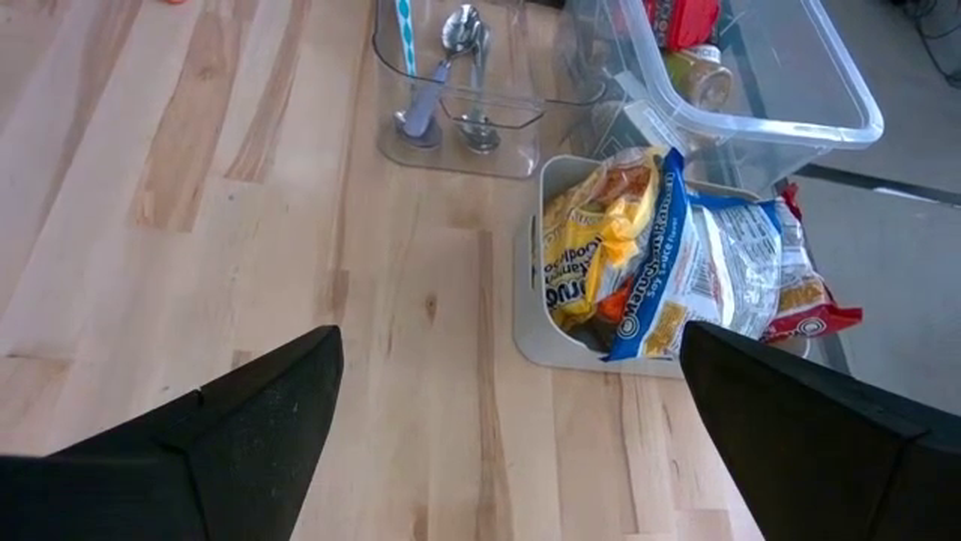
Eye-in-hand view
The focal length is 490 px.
Query: If I want the fingers aimed exactly at the metal spoon near 458,35, how do I shift them without going forward (inches)?
Result: 1.2 left, 4.0 up
Query: Along the approach direction, how far must the gripper still advance to reach the metal spoon near 458,35 (inches)? Number only.
Result: 17.0
